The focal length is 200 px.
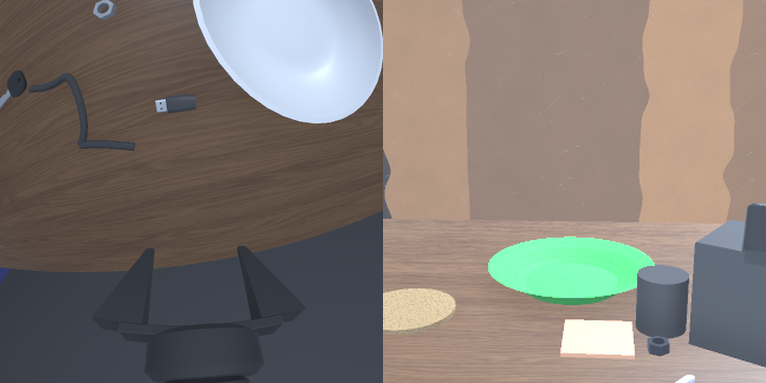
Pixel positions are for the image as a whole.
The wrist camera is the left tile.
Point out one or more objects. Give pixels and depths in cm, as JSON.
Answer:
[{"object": "plug", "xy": [177, 103], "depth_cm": 11.5}, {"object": "nut", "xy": [101, 6], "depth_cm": 7.9}, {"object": "bowl", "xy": [296, 45], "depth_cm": 9.5}, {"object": "key", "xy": [13, 88], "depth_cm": 9.9}]

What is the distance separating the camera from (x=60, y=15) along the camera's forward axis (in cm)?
7.8

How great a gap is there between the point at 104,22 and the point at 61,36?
0.114ft

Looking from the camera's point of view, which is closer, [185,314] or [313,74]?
[313,74]

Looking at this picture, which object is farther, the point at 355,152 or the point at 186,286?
the point at 186,286

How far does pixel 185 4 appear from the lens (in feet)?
0.279

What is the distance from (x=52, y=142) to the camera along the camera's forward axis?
0.132 meters

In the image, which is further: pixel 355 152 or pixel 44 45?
pixel 355 152

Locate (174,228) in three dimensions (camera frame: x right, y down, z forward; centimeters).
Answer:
(-1.5, 3.4, 18.1)

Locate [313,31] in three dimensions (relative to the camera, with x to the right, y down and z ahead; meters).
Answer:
(0.086, -0.109, 0.087)

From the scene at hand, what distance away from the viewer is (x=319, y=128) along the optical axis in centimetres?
13.0

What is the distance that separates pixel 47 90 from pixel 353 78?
8.65 inches

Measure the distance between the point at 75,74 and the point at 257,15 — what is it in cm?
12.8

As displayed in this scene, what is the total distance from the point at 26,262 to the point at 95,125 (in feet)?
0.917

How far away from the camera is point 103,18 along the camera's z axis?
3.27 inches

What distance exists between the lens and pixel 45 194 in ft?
0.522

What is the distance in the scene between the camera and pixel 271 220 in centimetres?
17.9

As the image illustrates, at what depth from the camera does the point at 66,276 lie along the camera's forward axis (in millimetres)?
417
